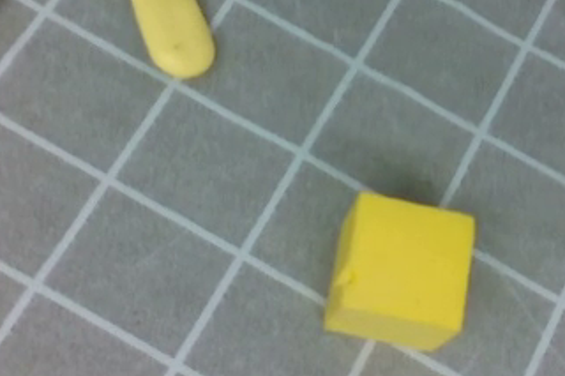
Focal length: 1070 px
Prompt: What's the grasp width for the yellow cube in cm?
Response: Best guess: 4.0 centimetres.

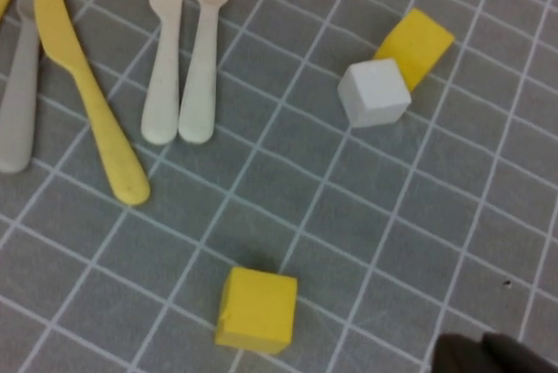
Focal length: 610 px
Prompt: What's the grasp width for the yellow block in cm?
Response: Best guess: 3.9 centimetres.

